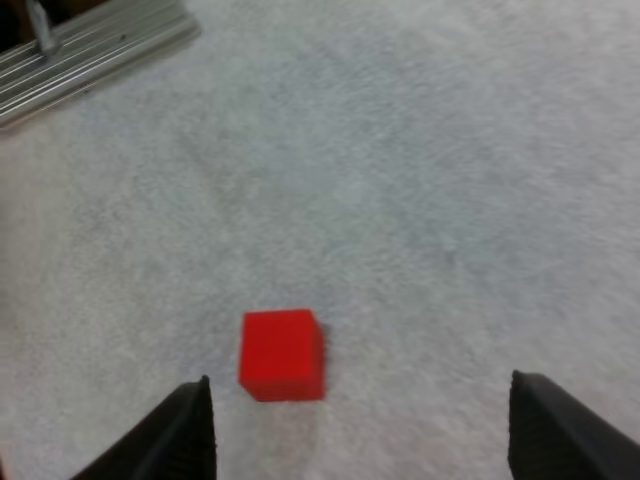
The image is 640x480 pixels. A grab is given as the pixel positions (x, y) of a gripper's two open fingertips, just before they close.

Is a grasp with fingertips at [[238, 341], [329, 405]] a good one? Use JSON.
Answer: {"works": true}

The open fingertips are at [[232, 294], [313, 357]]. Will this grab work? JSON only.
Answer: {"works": false, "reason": "finger_hits_object"}

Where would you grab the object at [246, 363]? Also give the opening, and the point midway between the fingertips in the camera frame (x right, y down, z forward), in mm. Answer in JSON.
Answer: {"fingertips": [[236, 368], [341, 362]], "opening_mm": 61, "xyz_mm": [-22, 66, 349]}

